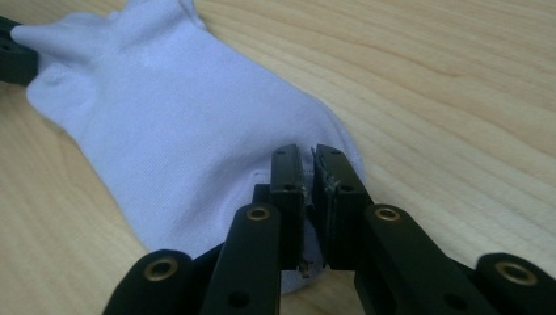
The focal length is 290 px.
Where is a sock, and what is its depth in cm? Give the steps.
Location: (178, 114)
Edges: (98, 173), (244, 57)
Size in pixels = sqrt((244 - 98)^2 + (173 - 57)^2) = 186 px
Physical size: about 7.8 cm
Depth = focal length * physical size / size in pixels = 290 * 7.8 / 186 = 12.2 cm
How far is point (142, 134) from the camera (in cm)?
11.4
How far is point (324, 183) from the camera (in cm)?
8.1
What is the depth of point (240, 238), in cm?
6.3
